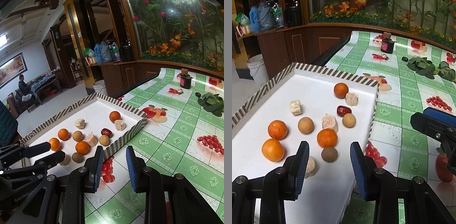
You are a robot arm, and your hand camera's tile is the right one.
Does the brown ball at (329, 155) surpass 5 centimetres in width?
no

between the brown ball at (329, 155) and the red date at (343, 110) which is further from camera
the red date

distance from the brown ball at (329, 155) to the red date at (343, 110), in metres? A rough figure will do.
0.09 metres

